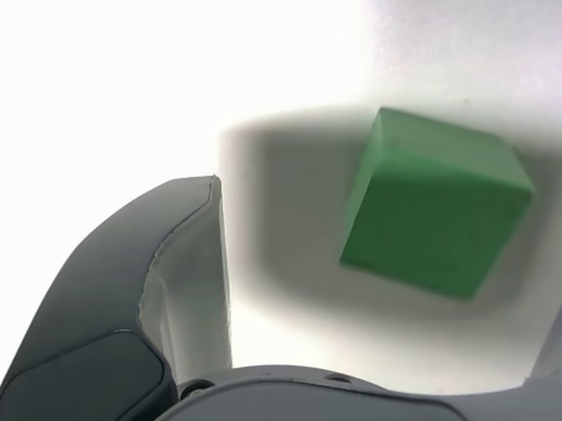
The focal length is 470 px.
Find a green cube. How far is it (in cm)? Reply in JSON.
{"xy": [432, 203], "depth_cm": 13.1}
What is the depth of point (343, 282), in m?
0.196
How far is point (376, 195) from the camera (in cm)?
13.3
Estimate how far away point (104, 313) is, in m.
0.078
